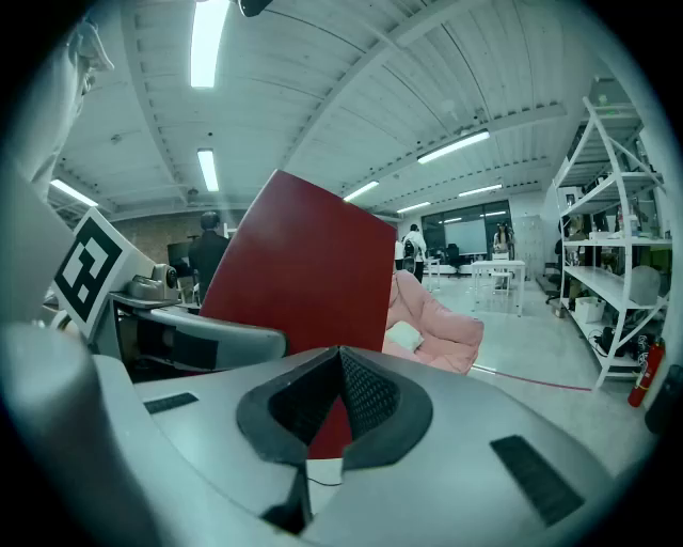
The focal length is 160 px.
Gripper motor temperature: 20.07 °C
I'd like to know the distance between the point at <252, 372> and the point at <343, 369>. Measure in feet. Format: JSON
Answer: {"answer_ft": 0.2}
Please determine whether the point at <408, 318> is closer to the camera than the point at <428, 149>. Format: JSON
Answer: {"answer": true}
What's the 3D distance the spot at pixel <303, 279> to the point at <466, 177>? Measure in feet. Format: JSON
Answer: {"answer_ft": 16.1}
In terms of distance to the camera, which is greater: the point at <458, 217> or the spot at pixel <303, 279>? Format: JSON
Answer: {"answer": "point at <458, 217>"}
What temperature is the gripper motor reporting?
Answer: 20.07 °C
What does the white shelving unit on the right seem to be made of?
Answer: It seems to be made of metal.
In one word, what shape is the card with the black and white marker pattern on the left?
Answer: Square
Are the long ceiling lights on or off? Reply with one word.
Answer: On
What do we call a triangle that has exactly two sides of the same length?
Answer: It is called an isosceles triangle.
